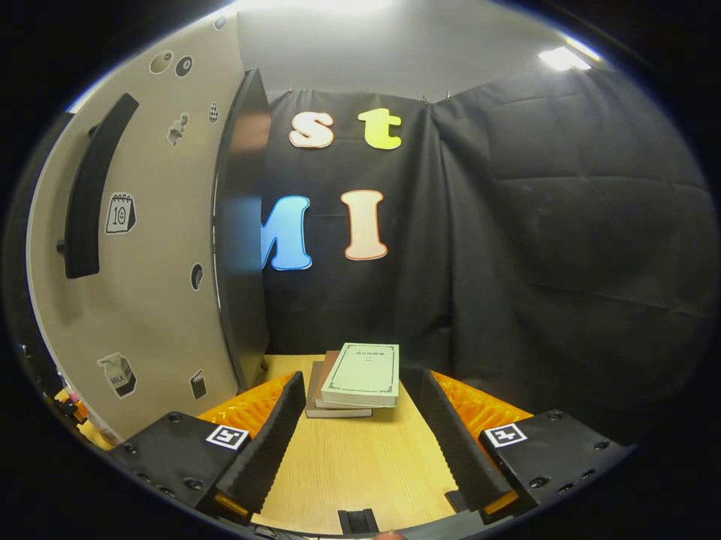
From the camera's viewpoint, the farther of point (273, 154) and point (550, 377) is point (273, 154).
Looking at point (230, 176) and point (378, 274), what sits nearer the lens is point (230, 176).
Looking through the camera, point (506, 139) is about 64.5 cm away.
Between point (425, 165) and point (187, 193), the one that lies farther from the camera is point (425, 165).
